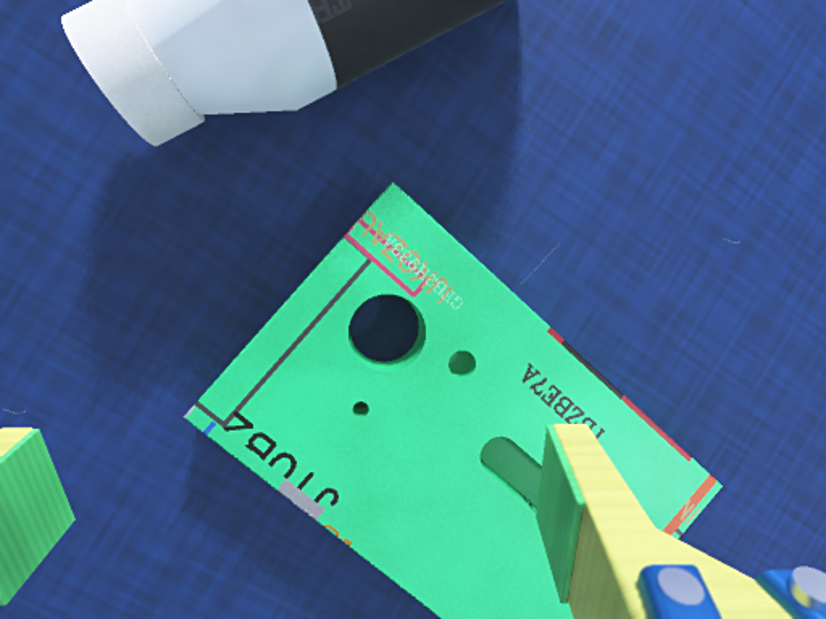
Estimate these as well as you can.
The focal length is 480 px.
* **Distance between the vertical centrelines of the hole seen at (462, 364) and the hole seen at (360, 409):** 3.0 centimeters
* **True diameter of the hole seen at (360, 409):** 0.4 centimeters
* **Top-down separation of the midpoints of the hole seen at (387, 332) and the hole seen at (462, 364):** 2.2 centimeters
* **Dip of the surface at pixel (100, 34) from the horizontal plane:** 7 deg
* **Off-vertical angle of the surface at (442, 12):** 15 deg
